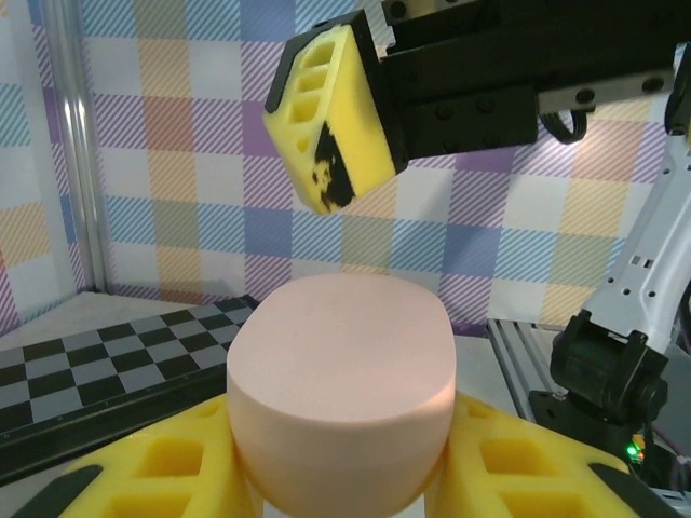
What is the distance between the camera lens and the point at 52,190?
71.5 cm

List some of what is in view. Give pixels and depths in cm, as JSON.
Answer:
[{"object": "case", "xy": [340, 378], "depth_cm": 6.1}]

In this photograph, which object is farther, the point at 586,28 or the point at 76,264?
the point at 76,264

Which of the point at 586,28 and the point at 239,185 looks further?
the point at 239,185

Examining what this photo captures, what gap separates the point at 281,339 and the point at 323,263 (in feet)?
2.254

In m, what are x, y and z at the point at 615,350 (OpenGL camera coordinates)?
(0.244, -0.079, -0.370)

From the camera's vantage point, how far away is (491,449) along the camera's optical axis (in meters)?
0.068

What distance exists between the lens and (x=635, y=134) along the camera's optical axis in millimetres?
621

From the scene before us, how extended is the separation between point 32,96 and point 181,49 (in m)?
0.244

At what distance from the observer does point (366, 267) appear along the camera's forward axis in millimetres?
750

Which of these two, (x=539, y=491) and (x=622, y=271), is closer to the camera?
(x=539, y=491)

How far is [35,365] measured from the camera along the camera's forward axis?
47.1cm

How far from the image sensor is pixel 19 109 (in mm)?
641

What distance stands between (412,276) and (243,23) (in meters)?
0.494

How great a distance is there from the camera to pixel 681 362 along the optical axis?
0.628m

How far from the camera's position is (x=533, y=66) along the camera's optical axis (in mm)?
144

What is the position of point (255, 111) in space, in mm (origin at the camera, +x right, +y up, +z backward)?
(-138, 245, -696)

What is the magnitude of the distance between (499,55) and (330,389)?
13.6 centimetres
